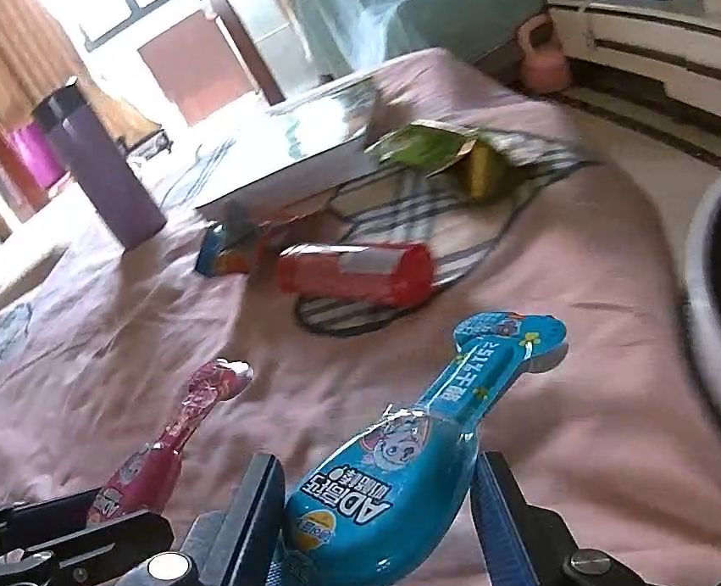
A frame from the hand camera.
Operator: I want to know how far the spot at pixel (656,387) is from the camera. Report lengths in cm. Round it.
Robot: 15
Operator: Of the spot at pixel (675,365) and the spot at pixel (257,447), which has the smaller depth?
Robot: spot at pixel (675,365)
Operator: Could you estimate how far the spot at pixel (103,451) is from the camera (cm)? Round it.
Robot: 28
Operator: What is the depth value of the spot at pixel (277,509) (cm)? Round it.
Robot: 10
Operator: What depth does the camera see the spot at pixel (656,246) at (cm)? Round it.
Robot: 22
